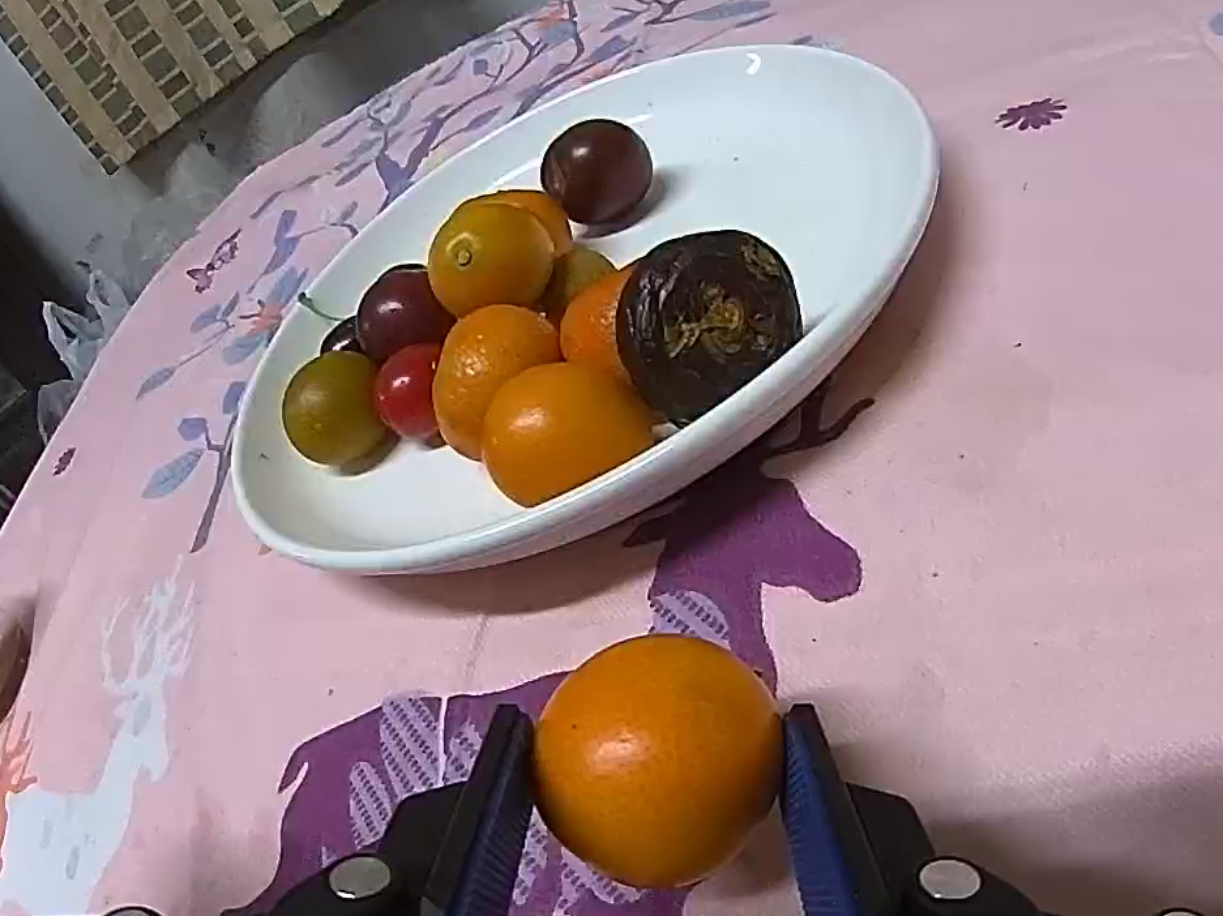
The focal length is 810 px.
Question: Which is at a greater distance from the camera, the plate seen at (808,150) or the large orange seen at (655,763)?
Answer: plate

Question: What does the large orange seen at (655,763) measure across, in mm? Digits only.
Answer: 35

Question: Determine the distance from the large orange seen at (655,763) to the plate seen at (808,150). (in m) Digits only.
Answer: 0.229

